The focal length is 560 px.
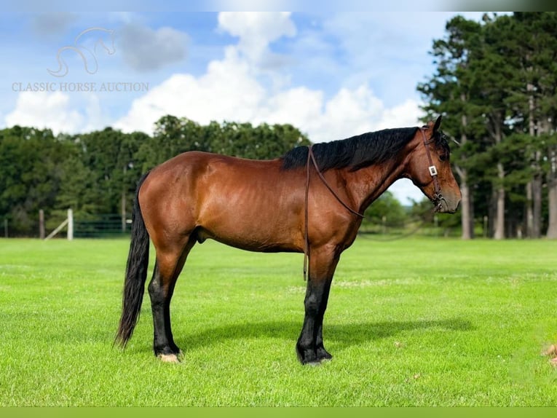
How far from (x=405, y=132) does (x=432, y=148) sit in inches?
13.2

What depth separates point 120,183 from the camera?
56604mm

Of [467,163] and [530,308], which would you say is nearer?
[530,308]

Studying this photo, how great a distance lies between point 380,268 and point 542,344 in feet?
39.5

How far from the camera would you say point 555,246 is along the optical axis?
104 ft

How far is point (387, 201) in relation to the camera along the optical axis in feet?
225

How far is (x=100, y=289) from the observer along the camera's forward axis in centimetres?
1251

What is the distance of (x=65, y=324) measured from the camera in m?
8.04

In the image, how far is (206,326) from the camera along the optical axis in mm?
8032

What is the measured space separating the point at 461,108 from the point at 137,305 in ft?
138

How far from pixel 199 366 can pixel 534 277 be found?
11818 mm

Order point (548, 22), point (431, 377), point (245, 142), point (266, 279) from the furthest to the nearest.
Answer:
point (245, 142)
point (548, 22)
point (266, 279)
point (431, 377)

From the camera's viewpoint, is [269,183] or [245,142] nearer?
[269,183]

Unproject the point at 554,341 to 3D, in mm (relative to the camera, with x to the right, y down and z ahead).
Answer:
(3261, 1570, 6646)

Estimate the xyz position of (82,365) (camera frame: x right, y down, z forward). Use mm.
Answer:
(-1966, 1575, 5650)

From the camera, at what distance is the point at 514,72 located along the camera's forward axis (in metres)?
40.8

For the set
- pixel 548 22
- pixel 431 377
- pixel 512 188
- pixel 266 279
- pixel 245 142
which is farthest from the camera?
pixel 245 142

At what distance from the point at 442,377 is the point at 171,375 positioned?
8.48 feet

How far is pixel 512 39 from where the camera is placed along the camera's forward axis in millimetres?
41239

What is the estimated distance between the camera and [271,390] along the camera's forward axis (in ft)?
16.0

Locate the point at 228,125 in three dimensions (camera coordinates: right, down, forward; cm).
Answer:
(-527, -887, 5988)

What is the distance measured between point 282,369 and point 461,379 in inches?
68.2

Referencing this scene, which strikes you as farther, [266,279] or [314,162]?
[266,279]
